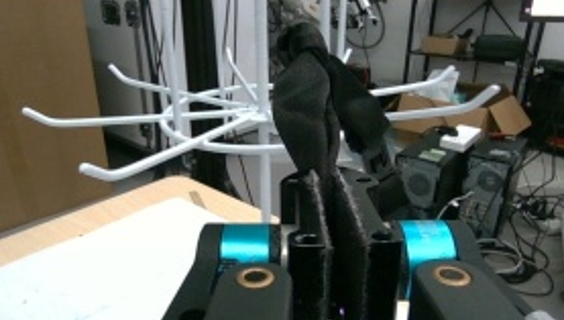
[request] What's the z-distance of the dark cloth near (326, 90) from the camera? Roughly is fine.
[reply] 13 centimetres
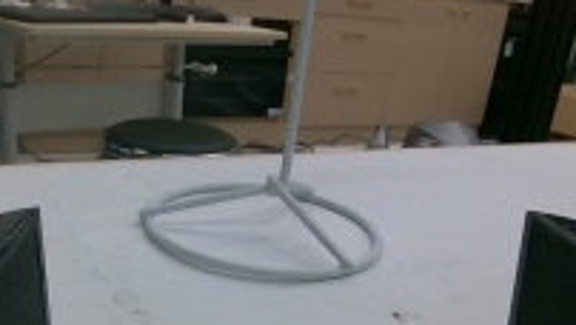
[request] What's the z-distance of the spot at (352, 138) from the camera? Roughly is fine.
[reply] 302 centimetres
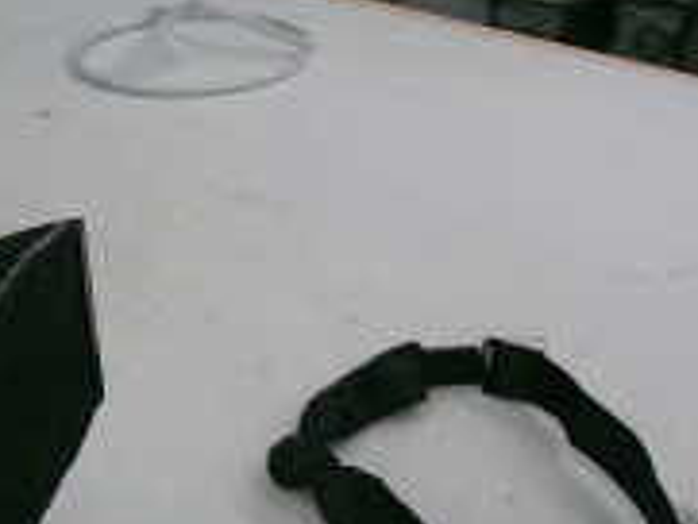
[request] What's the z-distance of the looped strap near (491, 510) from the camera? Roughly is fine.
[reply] 21 centimetres
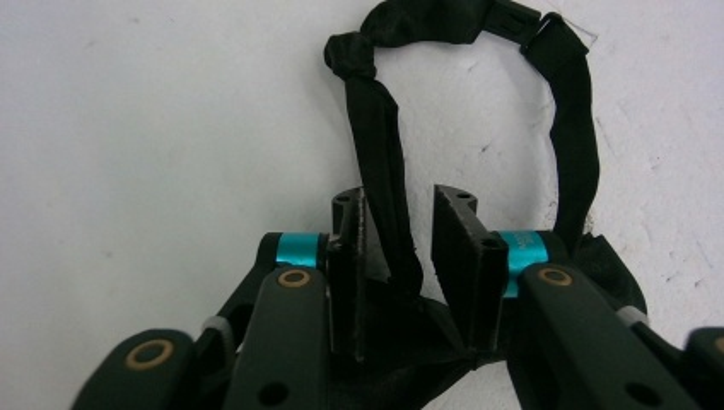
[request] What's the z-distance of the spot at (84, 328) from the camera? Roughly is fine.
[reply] 11 centimetres
